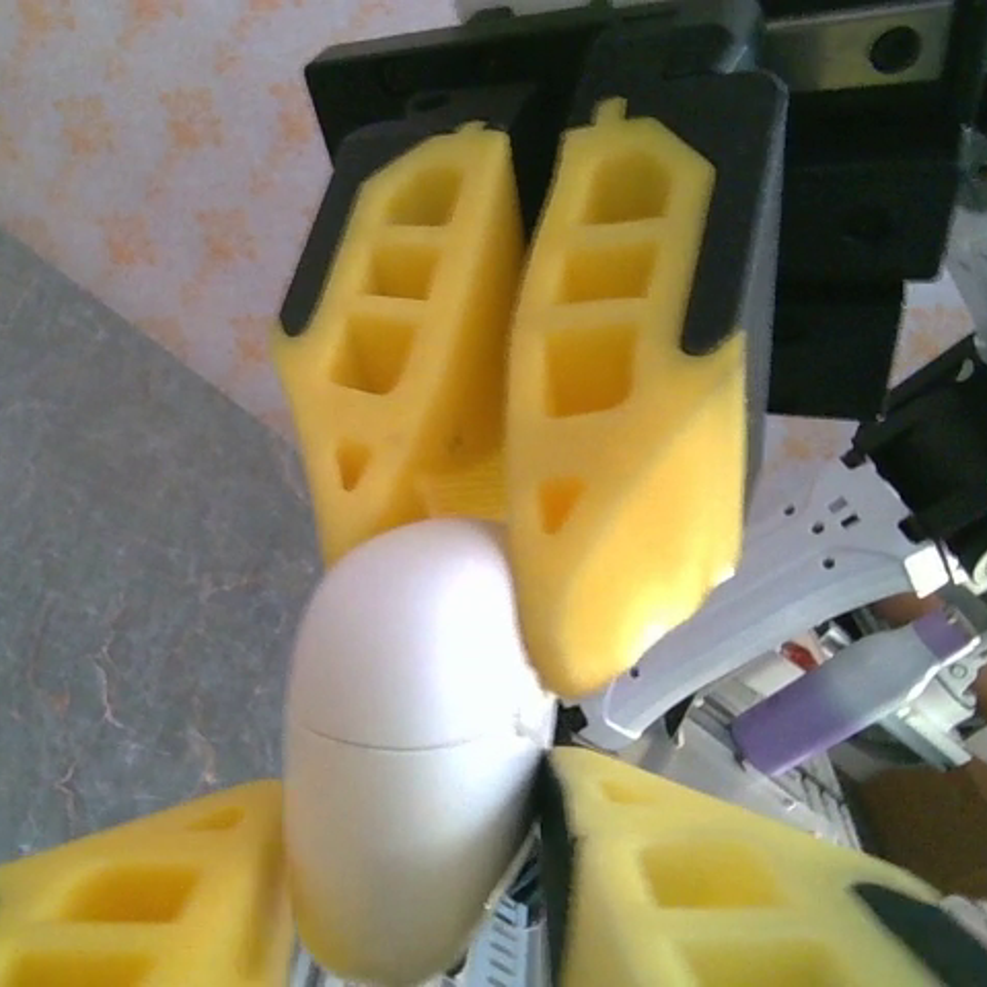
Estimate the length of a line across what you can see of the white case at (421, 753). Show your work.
True size ~ 2.6 cm
Endpoints: (284, 753), (543, 753)
Size in the image = 543 - 284 = 259 px
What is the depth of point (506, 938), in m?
0.505
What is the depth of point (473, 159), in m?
0.105
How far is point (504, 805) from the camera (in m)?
0.075
